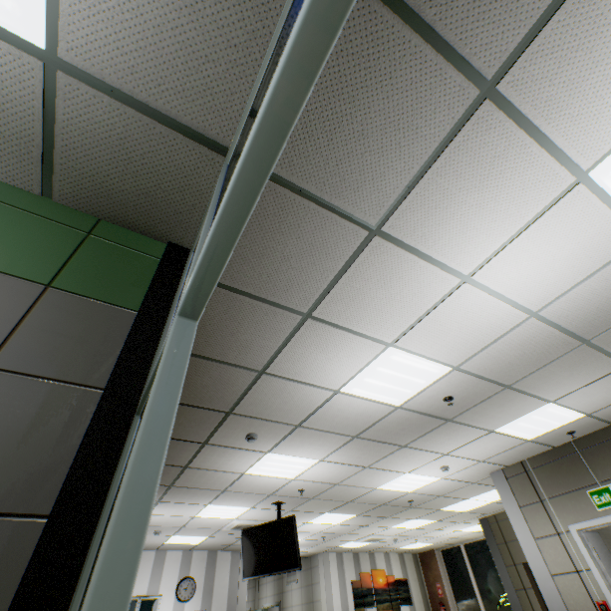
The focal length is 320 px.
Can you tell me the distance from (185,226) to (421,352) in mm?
2620

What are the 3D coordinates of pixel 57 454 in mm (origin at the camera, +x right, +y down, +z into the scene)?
(-957, 574, 1244)

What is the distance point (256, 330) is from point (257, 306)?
317 millimetres

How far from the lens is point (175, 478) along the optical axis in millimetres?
5661

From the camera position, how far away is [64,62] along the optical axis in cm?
159

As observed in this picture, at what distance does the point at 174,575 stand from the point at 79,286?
11675 mm

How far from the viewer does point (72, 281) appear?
1753 mm

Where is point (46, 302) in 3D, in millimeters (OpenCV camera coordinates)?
(-1286, -14, 1609)

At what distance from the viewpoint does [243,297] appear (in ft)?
8.92

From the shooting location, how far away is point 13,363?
1.37 metres

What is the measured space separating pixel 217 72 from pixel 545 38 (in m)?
1.67

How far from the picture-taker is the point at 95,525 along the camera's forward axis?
3.74 feet

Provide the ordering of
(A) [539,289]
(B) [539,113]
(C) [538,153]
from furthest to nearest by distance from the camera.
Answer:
(A) [539,289] > (C) [538,153] > (B) [539,113]

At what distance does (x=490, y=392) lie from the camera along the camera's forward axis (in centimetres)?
414

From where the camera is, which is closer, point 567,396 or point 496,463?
point 567,396

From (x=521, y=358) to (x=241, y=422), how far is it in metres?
3.55

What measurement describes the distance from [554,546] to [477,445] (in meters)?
2.09

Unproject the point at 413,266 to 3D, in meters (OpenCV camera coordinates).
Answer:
(0.88, -0.32, 2.59)

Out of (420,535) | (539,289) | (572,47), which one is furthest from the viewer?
(420,535)

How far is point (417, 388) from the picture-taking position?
3.95 metres

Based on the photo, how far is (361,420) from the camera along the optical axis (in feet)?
14.7

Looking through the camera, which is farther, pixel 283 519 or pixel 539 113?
pixel 283 519

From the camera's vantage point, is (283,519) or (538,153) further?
(283,519)
